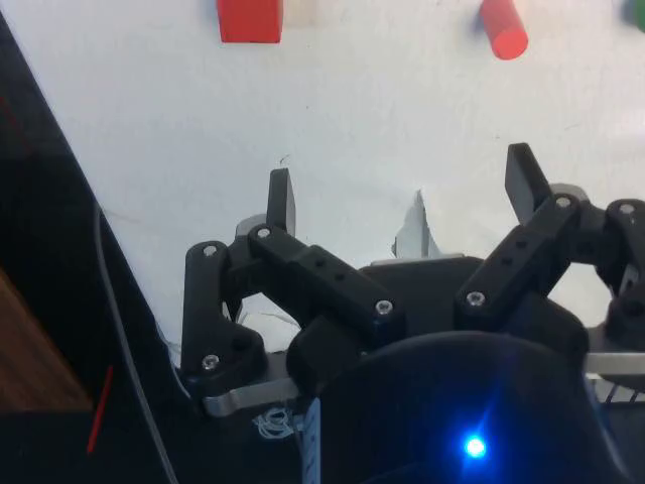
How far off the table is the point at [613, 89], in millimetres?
~0 millimetres.
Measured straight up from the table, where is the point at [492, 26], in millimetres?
~40 millimetres.
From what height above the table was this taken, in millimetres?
~520 millimetres.
